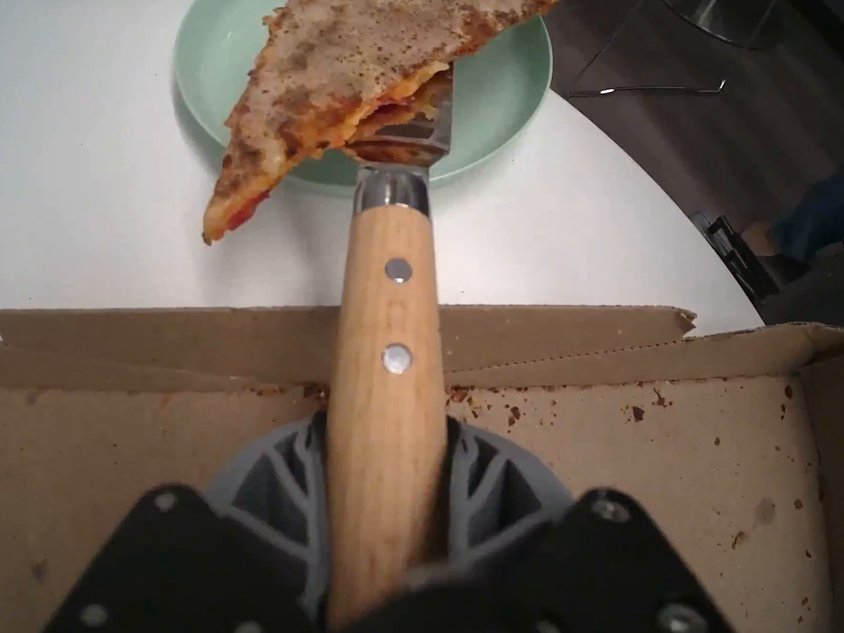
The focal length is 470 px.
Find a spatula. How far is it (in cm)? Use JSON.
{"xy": [386, 406], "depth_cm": 10.3}
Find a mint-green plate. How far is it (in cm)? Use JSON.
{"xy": [502, 79], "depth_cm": 23.5}
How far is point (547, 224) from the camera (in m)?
0.212
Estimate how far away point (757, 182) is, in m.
1.189
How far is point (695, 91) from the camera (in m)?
1.300
